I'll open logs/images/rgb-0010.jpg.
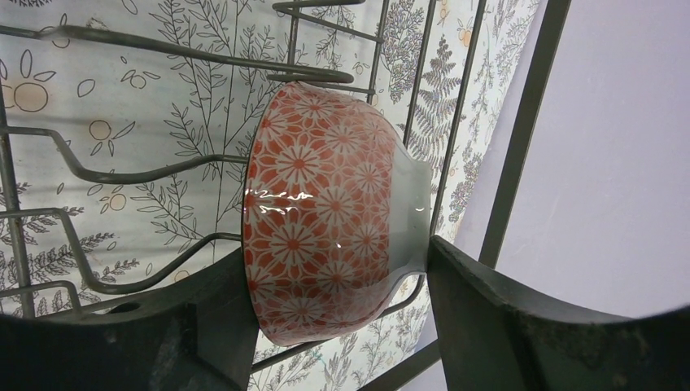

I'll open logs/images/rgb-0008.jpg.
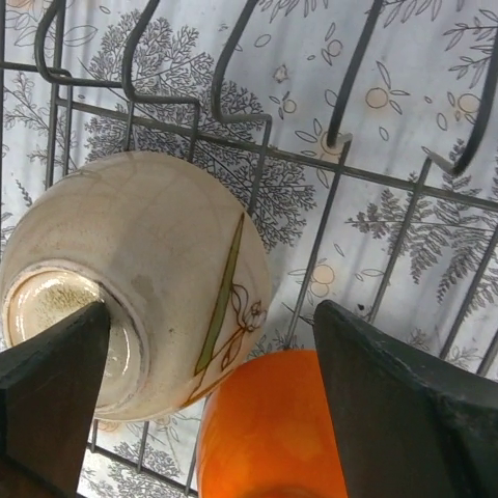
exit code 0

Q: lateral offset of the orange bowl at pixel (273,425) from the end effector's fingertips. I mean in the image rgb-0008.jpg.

2.5 centimeters to the right.

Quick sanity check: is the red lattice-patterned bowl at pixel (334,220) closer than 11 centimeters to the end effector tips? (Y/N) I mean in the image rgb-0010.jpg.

Y.

